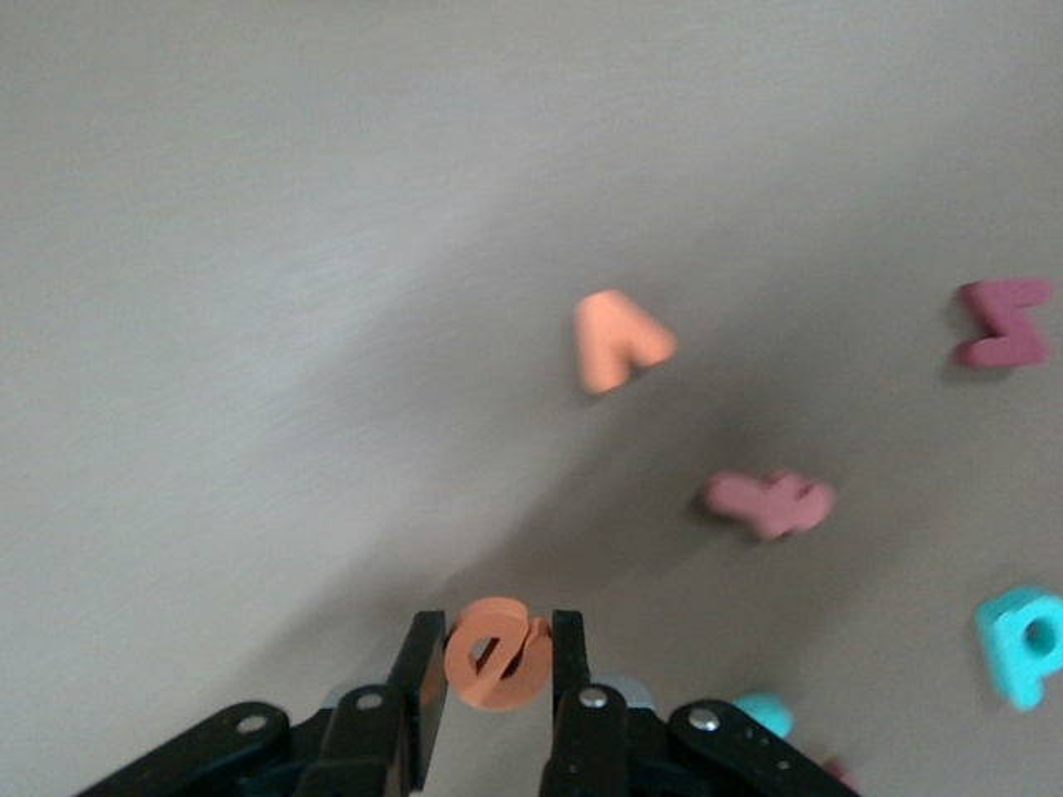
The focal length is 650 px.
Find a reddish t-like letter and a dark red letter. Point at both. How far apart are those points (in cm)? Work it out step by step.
Reddish t-like letter: at (769, 500), depth: about 17.8 cm
Dark red letter: at (1004, 322), depth: about 17.8 cm
Difference in the image plane: about 8.3 cm
Depth difference = 17.8 - 17.8 = 0.0 cm
Straight-line distance = sqrt(difference in the image plane^2 + depth difference^2) = sqrt(8.3^2 + 0.0^2) = 8.3 cm
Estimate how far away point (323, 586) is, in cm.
17.8
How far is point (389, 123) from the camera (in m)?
0.168
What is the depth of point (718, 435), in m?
0.182
